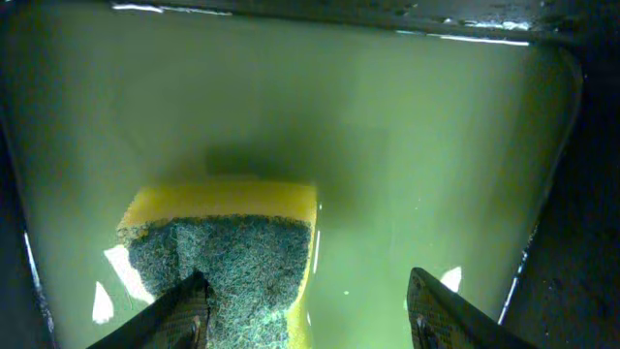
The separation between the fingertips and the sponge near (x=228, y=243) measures 28 mm.
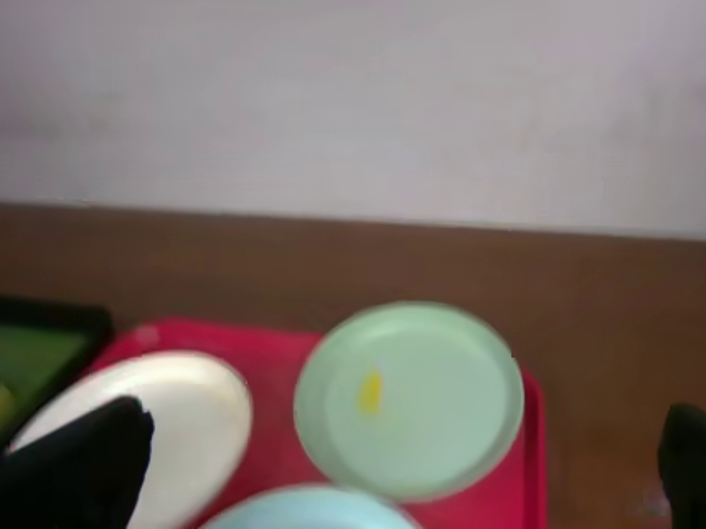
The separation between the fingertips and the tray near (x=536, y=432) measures 351 mm.
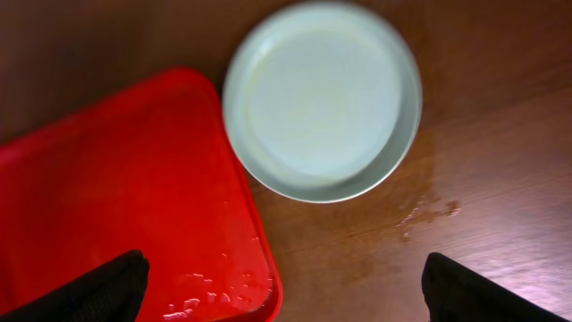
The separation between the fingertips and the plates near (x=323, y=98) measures 232 mm.
